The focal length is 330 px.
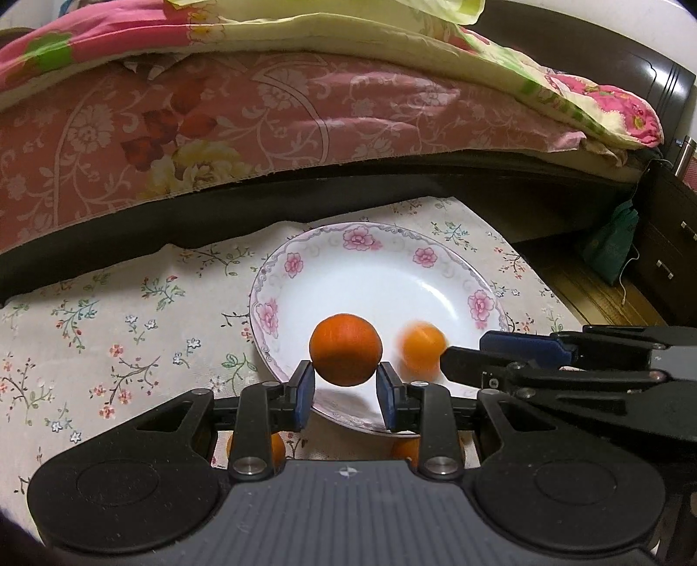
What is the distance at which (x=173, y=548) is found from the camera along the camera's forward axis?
3.4cm

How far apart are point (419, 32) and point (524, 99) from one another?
19.4 cm

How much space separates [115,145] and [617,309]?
4.102 feet

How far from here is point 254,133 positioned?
0.775 ft

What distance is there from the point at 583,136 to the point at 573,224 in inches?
14.13

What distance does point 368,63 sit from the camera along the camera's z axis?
0.861ft

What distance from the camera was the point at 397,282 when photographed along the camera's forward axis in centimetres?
26.9

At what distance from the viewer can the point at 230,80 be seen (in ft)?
0.675

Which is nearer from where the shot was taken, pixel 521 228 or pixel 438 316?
pixel 438 316

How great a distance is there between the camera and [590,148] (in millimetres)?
490

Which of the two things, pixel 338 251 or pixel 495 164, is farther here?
pixel 495 164

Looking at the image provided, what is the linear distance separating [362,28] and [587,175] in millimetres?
642

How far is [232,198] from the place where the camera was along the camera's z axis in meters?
0.263

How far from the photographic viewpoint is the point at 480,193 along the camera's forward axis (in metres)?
0.431

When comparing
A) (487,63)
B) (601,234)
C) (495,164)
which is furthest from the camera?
(601,234)

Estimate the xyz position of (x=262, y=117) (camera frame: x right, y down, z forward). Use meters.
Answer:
(-0.074, -0.147, 0.234)

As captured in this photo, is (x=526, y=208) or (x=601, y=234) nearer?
(x=526, y=208)

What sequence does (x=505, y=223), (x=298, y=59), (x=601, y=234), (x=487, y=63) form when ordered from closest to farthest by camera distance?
1. (x=298, y=59)
2. (x=487, y=63)
3. (x=505, y=223)
4. (x=601, y=234)

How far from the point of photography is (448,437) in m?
0.068

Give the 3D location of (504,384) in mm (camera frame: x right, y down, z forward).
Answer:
(66, 38, 127)

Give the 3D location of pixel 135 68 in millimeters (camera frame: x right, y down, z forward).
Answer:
(-166, -174, 161)

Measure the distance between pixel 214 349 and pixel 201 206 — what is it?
0.430 feet

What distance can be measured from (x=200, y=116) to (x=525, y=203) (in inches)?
21.03
